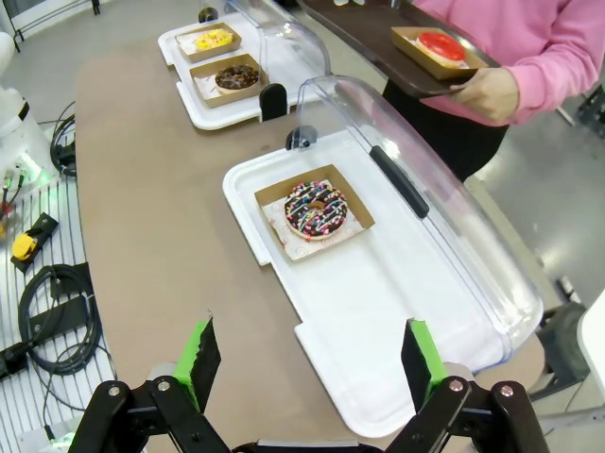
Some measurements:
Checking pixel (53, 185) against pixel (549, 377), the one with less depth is pixel (53, 185).
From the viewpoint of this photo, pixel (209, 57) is 73 centimetres away.
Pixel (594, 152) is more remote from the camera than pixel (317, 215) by 165 centimetres.
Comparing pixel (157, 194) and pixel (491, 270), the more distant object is pixel (157, 194).
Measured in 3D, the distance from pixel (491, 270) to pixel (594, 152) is 310 centimetres.
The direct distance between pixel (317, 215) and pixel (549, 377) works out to 143 centimetres.
